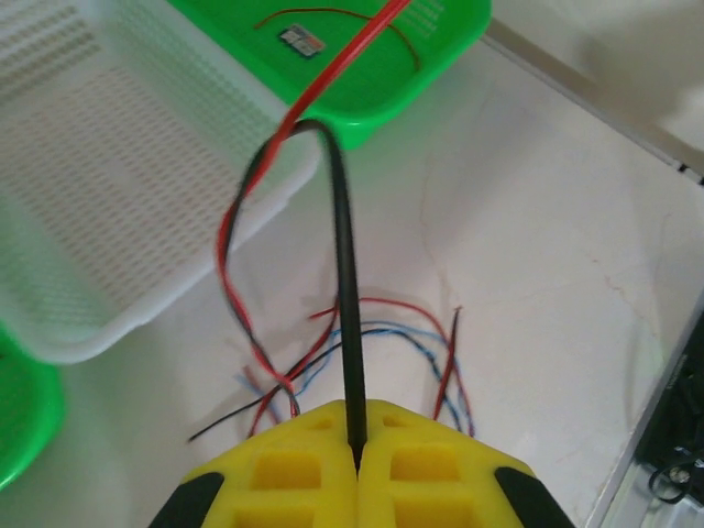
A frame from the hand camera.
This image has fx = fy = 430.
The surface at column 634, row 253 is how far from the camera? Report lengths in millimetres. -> 476 millimetres
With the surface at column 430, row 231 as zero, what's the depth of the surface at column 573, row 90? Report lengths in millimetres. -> 125 millimetres
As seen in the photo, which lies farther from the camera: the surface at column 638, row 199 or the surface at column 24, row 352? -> The surface at column 638, row 199
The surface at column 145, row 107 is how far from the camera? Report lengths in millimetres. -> 473 millimetres
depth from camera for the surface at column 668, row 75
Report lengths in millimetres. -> 530 millimetres
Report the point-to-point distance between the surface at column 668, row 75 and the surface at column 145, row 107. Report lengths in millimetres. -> 624 millimetres
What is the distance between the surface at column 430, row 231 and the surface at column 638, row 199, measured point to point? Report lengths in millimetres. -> 260 millimetres
